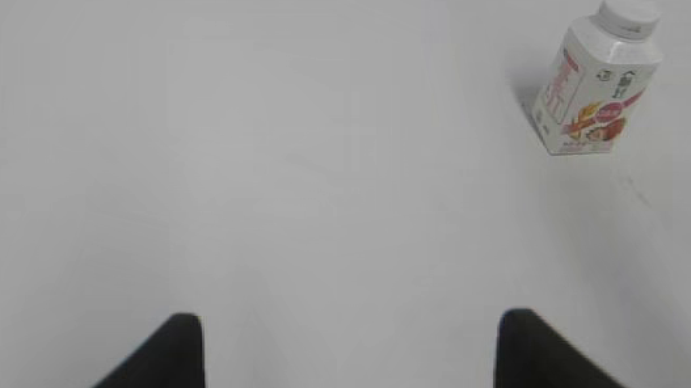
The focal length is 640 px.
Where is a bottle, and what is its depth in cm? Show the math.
Position in the image: (593, 93)
Opposite edges: (558, 55), (640, 96)
Apparent span = sqrt((640 - 558)^2 + (96 - 55)^2) = 92 px
Actual span ≈ 6.5 cm
Depth = focal length * actual span / apparent span = 640 * 6.5 / 92 = 45.2 cm
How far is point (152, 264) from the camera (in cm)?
39.9
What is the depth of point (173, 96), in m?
0.505
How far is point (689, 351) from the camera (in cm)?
38.9
